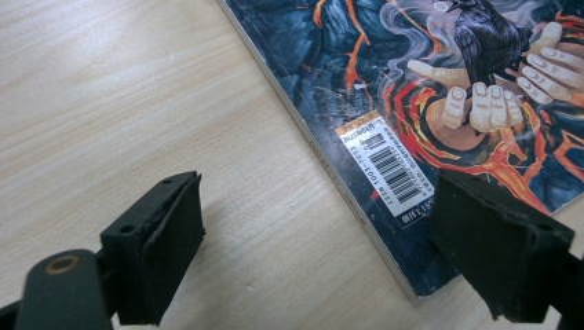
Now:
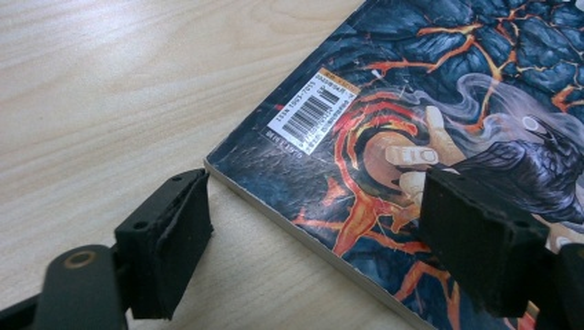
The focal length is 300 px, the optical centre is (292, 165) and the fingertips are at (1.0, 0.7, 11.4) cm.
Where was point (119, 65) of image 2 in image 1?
[81, 57]
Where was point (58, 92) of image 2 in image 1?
[25, 88]
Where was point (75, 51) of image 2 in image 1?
[39, 50]
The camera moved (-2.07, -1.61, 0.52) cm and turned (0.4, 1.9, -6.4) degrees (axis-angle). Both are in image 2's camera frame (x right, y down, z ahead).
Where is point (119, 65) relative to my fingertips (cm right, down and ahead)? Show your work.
In image 1: (81, 57)
Lens distortion: small
Without the rotation = (81, 57) rotated by (-0.4, -1.9, 6.4) degrees = (80, 33)
Disparity in x = 80 - 119 = -39 px
Pixels from centre = 80 - 292 = -212 px
Depth = (focal length * move right - pixels from centre * move ahead) / disparity = (300 * (-2.07) - (-212) * 0.52) / (-39) = (-621 - (-110.24)) / (-39) = -510.76 / (-39) = 13.1 cm
Right of the camera = (x - centre x) * depth / focal length = (119 - 292) * 13.1 / 300 = -7.6 cm
Down from the camera = (y - centre y) * depth / focal length = (65 - 165) * 13.1 / 300 = -4.4 cm
From the fingertips = (right, down, depth) - fingertips = (-7.6, -4.4, 13.1) - (1.0, 0.7, 11.4) = (-8.6, -5.1, 1.7) cm
Between the fingers? no
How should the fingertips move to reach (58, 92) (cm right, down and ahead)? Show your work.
In image 1: (25, 88)
Lens distortion: small
Without the rotation = (25, 88) rotated by (-0.4, -1.9, 6.4) degrees = (18, 57)
Disparity in x = 18 - 58 = -40 px
Pixels from centre = 18 - 292 = -274 px
Depth = (focal length * move right - pixels from centre * move ahead) / disparity = (300 * (-2.07) - (-274) * 0.52) / (-40) = (-621 - (-142.48)) / (-40) = -478.52 / (-40) = 12.0 cm
Right of the camera = (x - centre x) * depth / focal length = (58 - 292) * 12.0 / 300 = -9.4 cm
Down from the camera = (y - centre y) * depth / focal length = (92 - 165) * 12.0 / 300 = -2.9 cm
From the fingertips = (right, down, depth) - fingertips = (-9.4, -2.9, 12.0) - (1.0, 0.7, 11.4) = (-10.4, -3.6, 0.6) cm
Between the fingers? no
